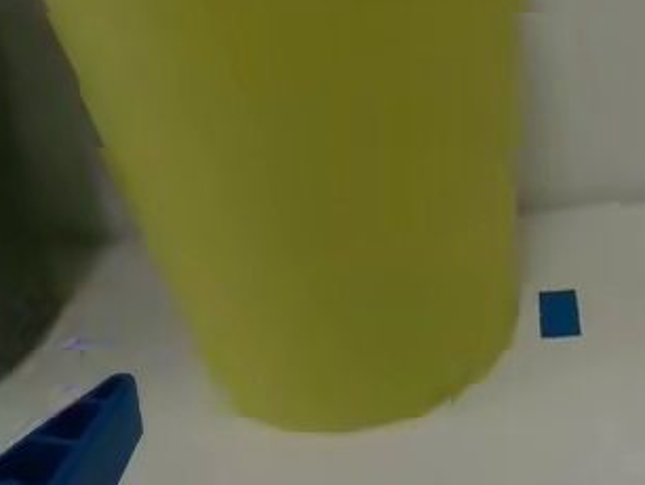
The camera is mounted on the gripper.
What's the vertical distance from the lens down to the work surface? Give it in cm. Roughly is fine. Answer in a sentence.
The camera is at 25 cm.
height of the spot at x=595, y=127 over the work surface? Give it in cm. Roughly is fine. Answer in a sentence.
It's 5 cm up.
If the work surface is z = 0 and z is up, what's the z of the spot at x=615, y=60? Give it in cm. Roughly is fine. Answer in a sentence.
It's 9 cm up.
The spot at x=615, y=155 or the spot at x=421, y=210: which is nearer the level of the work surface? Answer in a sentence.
It's the spot at x=615, y=155.
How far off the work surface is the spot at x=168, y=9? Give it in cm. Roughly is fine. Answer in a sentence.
It's 19 cm up.
